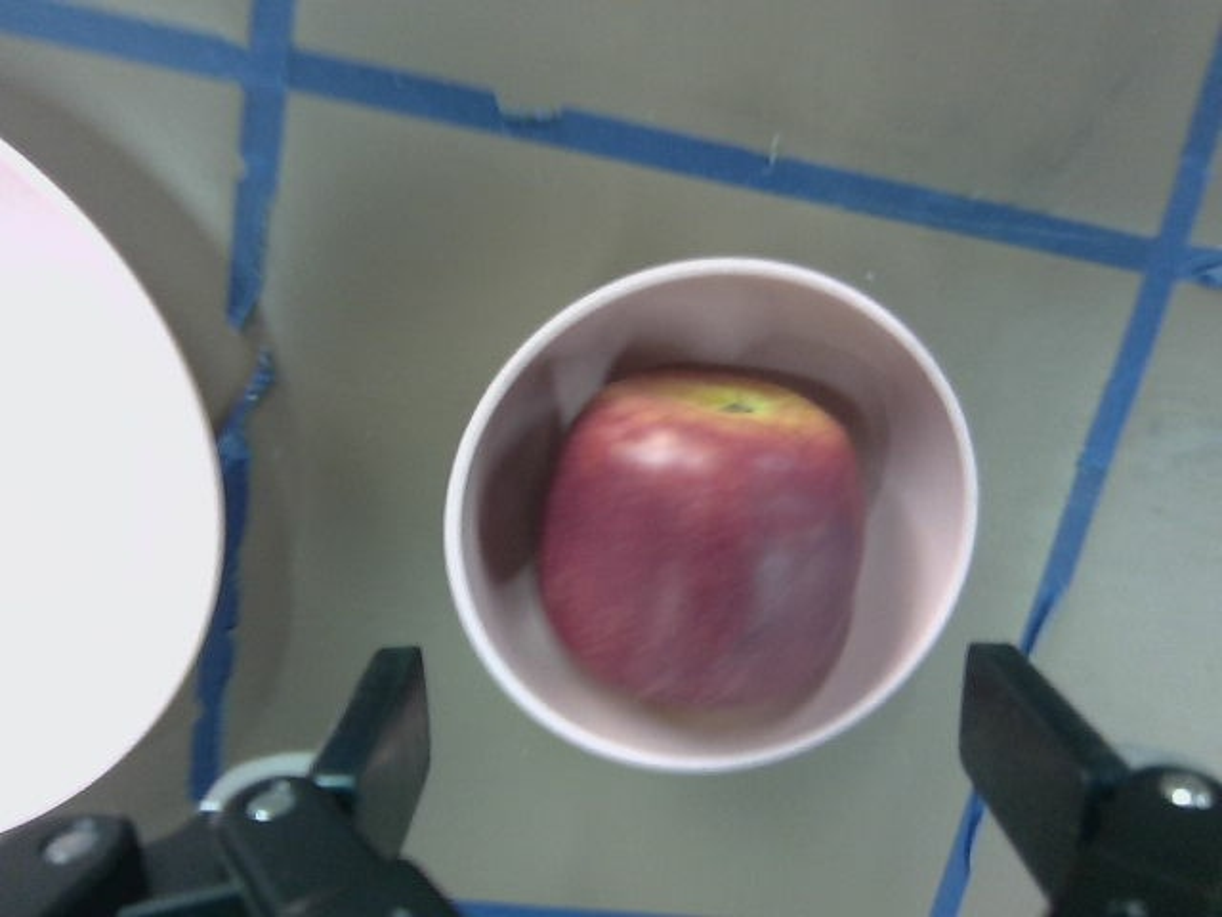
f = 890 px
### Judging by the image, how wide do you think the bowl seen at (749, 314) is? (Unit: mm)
126

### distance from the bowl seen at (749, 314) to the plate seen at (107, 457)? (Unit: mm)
165

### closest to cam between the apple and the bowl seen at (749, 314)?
apple

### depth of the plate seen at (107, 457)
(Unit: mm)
224

